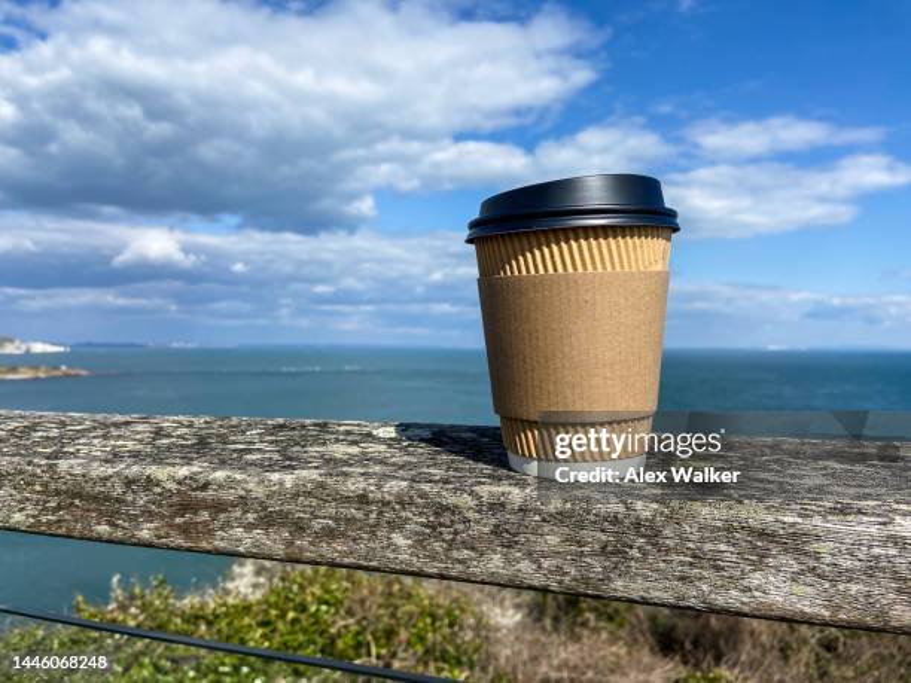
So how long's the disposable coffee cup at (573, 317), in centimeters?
About 12 centimeters.
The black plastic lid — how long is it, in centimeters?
About 8 centimeters.
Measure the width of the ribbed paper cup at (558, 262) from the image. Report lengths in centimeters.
About 8 centimeters.
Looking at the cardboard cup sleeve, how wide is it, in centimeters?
About 8 centimeters.
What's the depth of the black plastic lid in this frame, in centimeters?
About 35 centimeters.
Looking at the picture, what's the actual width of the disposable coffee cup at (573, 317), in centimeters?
About 7 centimeters.
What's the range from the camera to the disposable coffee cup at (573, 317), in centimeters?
About 36 centimeters.
